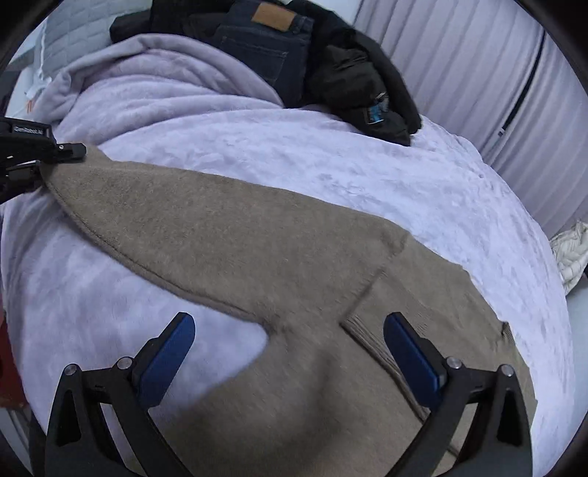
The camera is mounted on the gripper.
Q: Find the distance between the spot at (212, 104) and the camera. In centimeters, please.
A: The depth is 34.9 cm.
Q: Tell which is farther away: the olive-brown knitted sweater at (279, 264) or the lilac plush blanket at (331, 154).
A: the lilac plush blanket
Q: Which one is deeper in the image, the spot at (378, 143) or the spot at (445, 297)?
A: That would be the spot at (378, 143).
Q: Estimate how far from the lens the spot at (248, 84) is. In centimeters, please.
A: About 38.6 cm from the camera.
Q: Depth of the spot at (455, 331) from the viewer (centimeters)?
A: I'd estimate 18.2 cm.
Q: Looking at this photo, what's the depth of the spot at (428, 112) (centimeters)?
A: Close to 122.7 cm.
